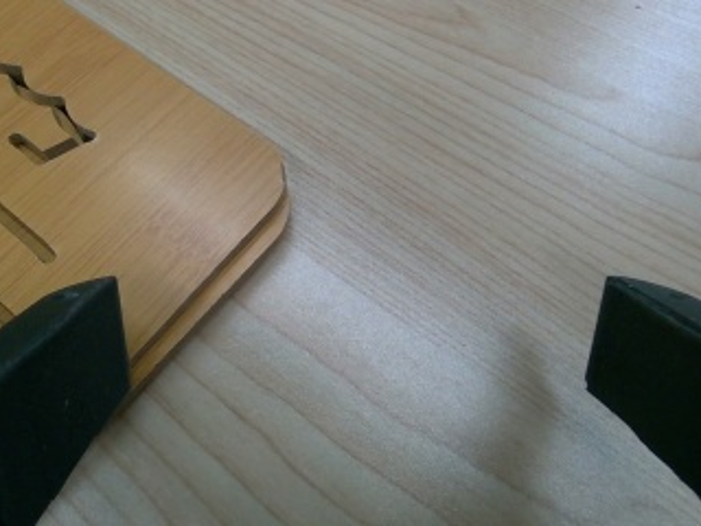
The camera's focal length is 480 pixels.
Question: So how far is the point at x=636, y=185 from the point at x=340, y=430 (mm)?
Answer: roughly 100 mm

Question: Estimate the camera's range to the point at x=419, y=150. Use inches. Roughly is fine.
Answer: roughly 5 in

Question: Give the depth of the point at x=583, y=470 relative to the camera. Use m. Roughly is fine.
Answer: roughly 0.10 m

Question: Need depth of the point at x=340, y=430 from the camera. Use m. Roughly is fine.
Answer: roughly 0.10 m

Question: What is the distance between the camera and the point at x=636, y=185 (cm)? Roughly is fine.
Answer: roughly 13 cm

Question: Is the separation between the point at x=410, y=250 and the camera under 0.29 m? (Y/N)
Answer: Y

